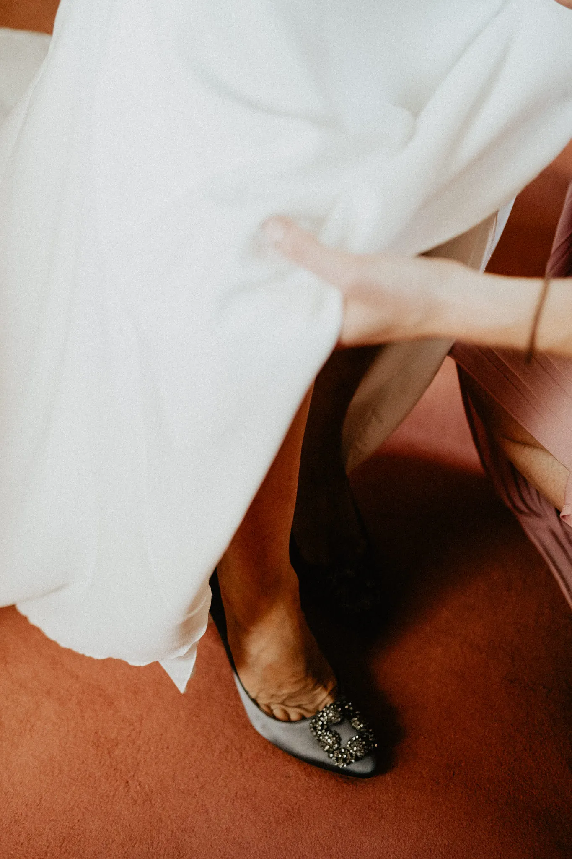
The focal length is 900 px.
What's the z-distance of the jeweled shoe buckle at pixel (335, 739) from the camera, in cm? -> About 69 centimetres.
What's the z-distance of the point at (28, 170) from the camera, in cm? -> About 56 centimetres.
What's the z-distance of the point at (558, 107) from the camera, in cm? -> About 51 centimetres.
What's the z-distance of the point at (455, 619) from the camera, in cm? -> About 80 centimetres.
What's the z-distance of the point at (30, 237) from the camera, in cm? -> About 57 centimetres.
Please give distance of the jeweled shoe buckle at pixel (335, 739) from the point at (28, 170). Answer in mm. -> The distance is about 463 millimetres.
